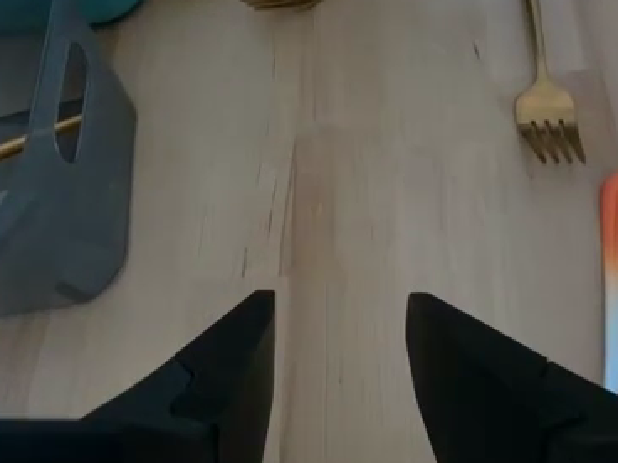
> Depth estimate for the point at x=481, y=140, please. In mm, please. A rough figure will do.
237
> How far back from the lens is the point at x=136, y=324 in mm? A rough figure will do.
231
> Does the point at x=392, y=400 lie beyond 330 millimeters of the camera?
No.
